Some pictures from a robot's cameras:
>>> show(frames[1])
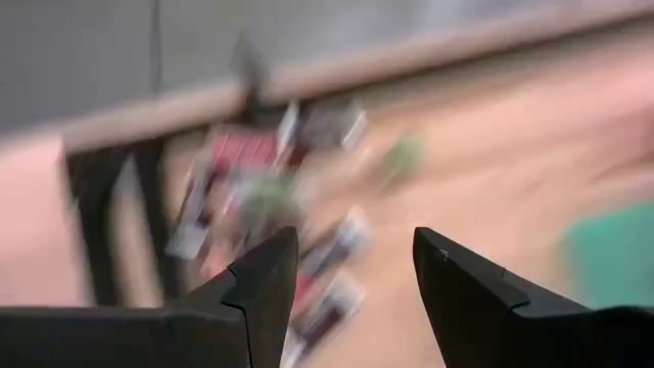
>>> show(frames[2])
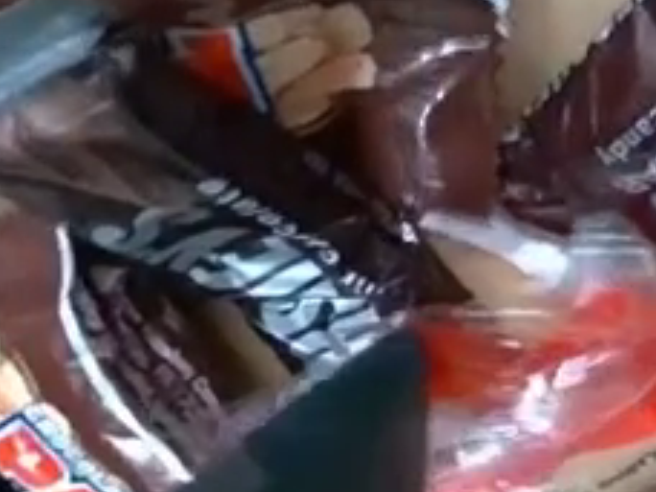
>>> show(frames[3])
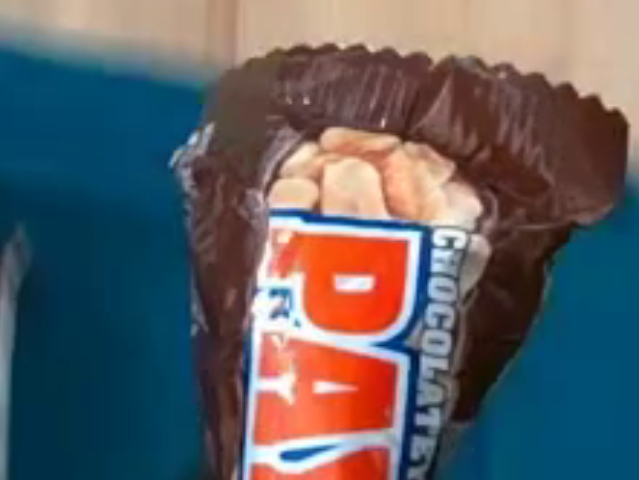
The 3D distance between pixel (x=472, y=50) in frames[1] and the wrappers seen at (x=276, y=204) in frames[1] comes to 0.236 m.
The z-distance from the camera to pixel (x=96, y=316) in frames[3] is 0.262 m.
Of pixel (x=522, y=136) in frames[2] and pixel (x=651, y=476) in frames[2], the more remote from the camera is pixel (x=651, y=476) in frames[2].
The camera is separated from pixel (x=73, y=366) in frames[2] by 0.115 m.
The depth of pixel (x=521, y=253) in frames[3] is 0.081 m.
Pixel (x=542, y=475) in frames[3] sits 0.267 m from the camera.
